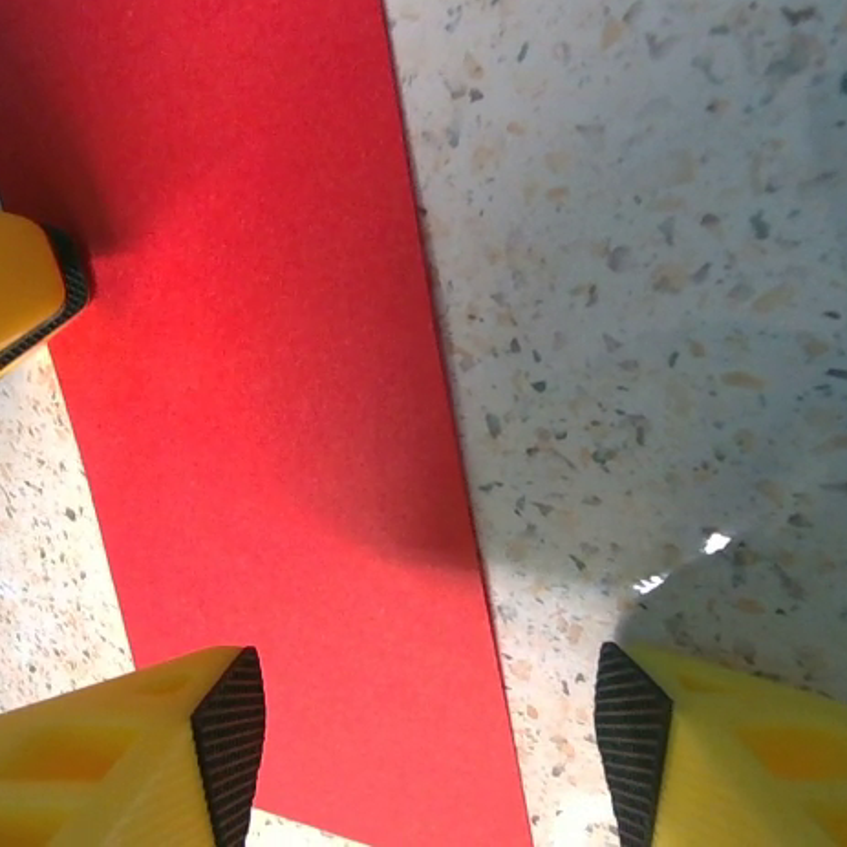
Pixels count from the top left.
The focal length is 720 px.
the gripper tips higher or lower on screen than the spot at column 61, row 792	higher
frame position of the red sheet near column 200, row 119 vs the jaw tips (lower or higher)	higher
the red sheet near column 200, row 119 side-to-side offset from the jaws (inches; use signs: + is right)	-1.4
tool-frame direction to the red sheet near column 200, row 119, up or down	up
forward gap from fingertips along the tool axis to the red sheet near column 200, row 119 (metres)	0.048
